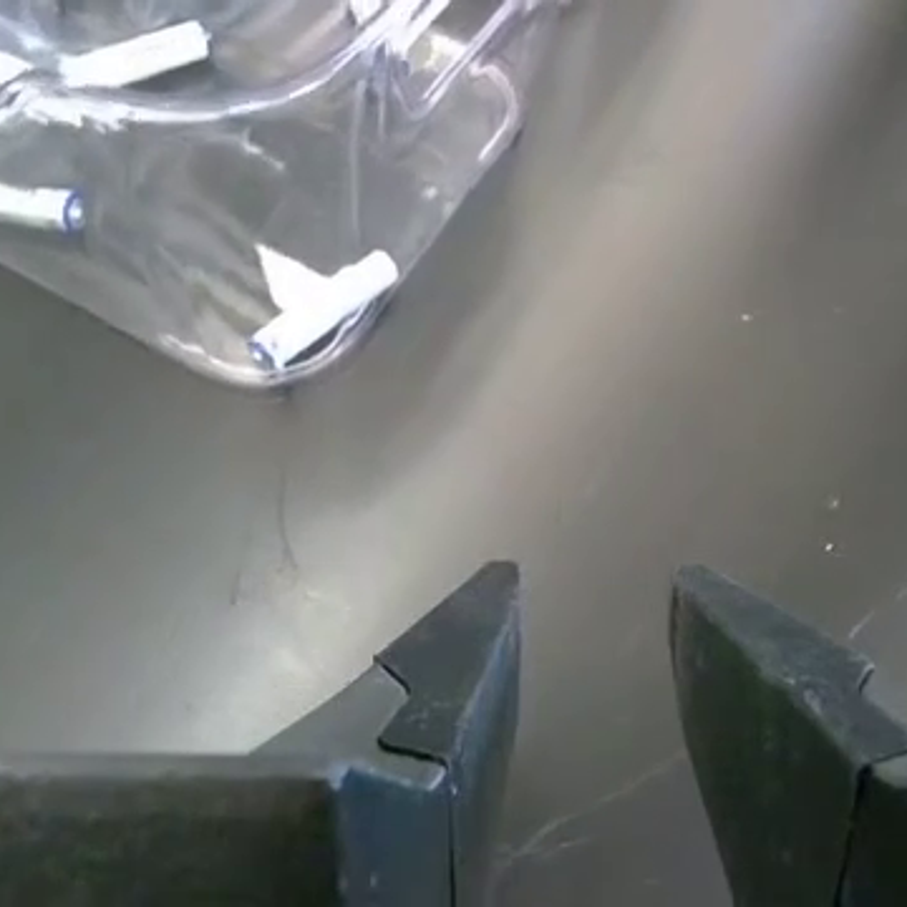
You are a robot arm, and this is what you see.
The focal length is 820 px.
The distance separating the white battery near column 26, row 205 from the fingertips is 8 inches.
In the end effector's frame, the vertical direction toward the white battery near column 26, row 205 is up.
